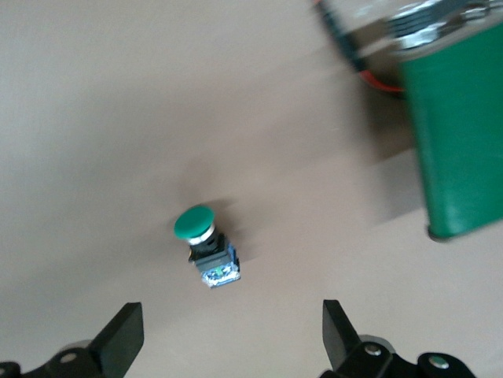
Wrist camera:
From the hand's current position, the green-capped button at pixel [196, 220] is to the left.
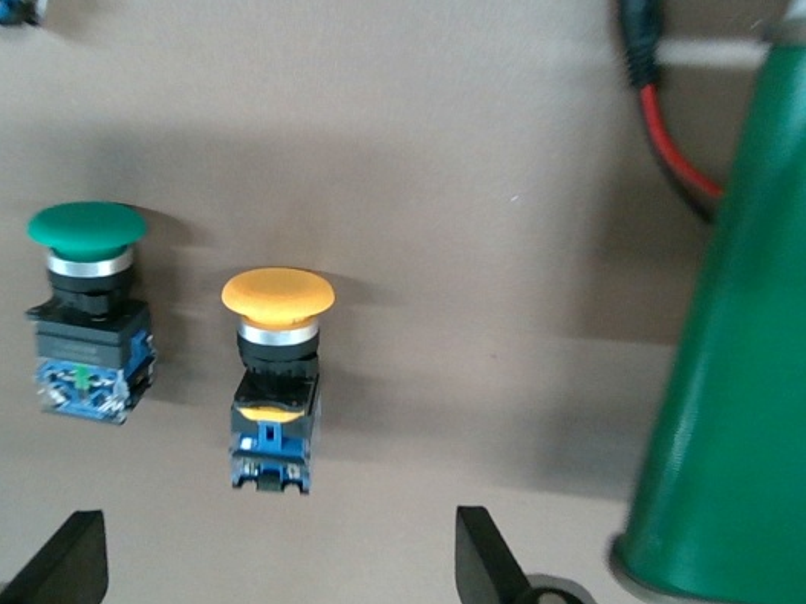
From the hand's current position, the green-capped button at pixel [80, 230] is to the left.
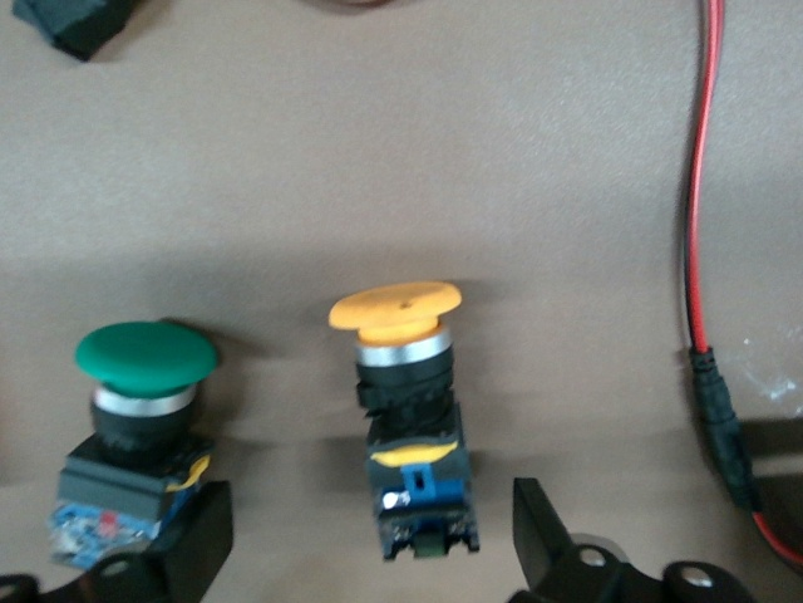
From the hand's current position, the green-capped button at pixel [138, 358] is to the left.
